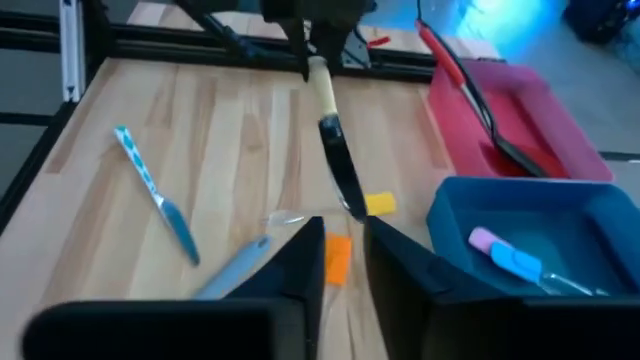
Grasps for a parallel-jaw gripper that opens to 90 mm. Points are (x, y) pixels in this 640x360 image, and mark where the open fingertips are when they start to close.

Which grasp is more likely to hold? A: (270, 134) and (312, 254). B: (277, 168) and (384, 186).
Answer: B

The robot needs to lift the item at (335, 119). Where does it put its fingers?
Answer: [[302, 134], [369, 231]]

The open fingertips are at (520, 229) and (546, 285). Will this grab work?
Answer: No

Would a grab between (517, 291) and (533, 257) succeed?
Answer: Yes

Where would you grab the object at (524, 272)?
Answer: [[493, 277], [511, 243]]

